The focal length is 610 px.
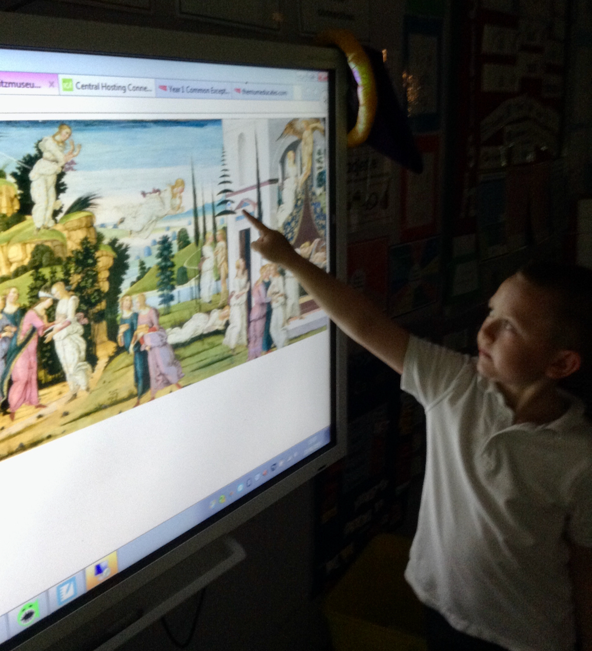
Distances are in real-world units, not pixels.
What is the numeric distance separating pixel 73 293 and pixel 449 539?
692 mm

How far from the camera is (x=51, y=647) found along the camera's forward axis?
0.85 metres

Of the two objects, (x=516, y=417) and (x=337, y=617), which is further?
(x=337, y=617)

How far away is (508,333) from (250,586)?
70 cm

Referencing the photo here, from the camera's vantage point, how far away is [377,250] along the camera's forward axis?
131 cm

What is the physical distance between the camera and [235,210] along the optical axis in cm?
84

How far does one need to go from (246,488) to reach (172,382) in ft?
0.81

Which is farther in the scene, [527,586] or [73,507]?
[527,586]

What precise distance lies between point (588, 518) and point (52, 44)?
2.94 ft

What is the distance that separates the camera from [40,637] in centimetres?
69

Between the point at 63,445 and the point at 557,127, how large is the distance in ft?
6.02

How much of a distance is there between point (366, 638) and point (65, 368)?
0.90 meters

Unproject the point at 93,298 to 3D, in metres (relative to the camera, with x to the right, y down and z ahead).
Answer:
(-0.23, -0.03, 0.68)

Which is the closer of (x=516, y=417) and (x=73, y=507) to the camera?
(x=73, y=507)

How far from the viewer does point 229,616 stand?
1.15 metres

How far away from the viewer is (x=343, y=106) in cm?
98

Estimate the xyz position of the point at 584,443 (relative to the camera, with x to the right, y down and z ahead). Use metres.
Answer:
(0.42, 0.17, 0.88)

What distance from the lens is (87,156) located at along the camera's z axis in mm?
649

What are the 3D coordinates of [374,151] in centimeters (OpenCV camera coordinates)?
(16, -36, 125)

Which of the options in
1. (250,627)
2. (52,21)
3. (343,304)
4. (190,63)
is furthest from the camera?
(250,627)

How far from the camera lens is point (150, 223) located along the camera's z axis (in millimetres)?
724

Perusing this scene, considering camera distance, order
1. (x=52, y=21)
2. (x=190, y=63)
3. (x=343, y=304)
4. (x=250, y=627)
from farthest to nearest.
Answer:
(x=250, y=627), (x=343, y=304), (x=190, y=63), (x=52, y=21)

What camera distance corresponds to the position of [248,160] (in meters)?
0.84
